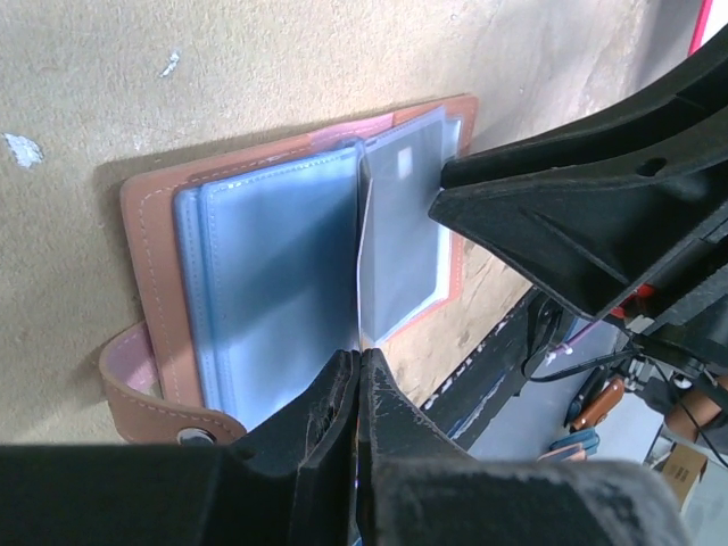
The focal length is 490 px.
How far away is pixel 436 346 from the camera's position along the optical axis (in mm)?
297

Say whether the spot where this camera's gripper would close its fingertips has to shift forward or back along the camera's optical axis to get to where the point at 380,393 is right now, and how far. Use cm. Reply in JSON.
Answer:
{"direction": "back", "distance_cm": 4.6}

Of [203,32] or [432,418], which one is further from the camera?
[432,418]

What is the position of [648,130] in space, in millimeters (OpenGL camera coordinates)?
(108, 54, -180)

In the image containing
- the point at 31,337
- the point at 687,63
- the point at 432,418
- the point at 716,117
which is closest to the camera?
the point at 31,337

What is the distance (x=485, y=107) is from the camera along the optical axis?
0.230 m

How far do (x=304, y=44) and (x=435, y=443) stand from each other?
0.382 feet

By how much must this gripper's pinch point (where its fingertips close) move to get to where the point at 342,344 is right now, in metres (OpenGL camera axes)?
(-0.008, -0.003, -0.055)

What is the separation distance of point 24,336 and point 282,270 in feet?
0.233

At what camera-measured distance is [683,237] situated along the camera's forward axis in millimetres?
157

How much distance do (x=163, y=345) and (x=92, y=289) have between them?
0.083 ft

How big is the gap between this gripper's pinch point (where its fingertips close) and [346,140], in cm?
7.4

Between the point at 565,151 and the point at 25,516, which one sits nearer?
the point at 25,516

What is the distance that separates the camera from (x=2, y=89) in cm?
9.6

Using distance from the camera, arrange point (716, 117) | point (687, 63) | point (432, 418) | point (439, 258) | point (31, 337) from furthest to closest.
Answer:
1. point (432, 418)
2. point (439, 258)
3. point (687, 63)
4. point (716, 117)
5. point (31, 337)

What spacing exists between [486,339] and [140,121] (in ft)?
0.962

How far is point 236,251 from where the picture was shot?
14.4 centimetres

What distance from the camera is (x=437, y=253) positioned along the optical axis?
0.234 m

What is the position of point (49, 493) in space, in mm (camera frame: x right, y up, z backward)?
(-20, -14, -32)

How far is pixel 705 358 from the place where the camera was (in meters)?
0.363

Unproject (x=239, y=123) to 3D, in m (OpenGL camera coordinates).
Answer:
(-0.034, 0.041, -0.136)

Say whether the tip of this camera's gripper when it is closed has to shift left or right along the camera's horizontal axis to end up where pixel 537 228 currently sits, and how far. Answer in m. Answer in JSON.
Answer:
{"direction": "right", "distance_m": 0.068}

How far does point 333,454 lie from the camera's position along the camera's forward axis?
0.075 meters

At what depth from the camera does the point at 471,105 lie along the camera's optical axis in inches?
8.55

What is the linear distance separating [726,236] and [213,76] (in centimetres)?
17.0

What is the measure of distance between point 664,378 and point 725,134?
1.404 meters

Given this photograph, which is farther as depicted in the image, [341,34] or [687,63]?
[687,63]
